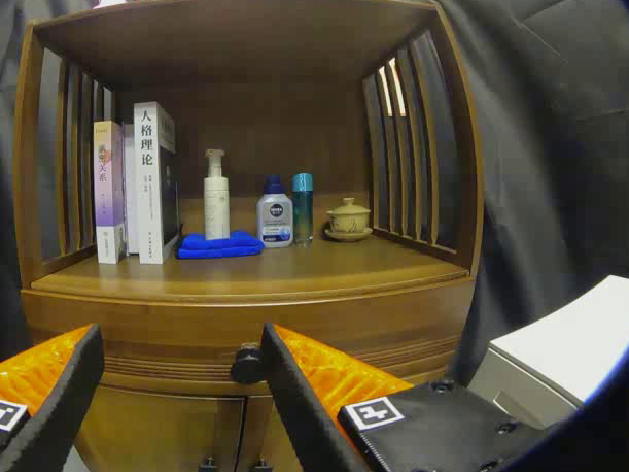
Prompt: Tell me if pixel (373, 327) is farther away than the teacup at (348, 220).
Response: no

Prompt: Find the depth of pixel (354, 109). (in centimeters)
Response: 67.8 cm or so.

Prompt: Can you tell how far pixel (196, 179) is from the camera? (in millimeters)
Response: Depth: 624 mm.

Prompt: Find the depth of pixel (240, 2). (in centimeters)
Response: Approximately 31.1 cm.

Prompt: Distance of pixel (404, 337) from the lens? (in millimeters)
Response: I'd say 370 mm.

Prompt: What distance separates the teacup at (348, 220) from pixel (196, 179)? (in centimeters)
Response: My estimate is 30.8 cm.

